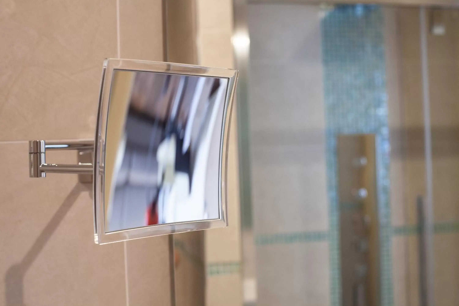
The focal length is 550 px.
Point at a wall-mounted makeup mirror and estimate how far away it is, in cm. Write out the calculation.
Position in the image: (154, 148)
Endpoints: (106, 242), (198, 66)
Size in the image = sqrt((198 - 106)**2 + (242 - 66)**2) = 199 px
Actual size ~ 21.7 cm
Distance from the camera = focal length * actual size / size in the image = 550 * 21.7 / 199 = 60.0 cm
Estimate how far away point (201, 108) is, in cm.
62.4
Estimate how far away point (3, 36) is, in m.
0.75
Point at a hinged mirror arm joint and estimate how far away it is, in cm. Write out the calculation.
Position in the image: (45, 167)
Endpoints: (29, 159), (93, 152)
Size in the image = sqrt((93 - 29)**2 + (159 - 152)**2) = 64 px
Actual size ~ 7.7 cm
Distance from the camera = focal length * actual size / size in the image = 550 * 7.7 / 64 = 66.2 cm
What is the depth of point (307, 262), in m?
0.94
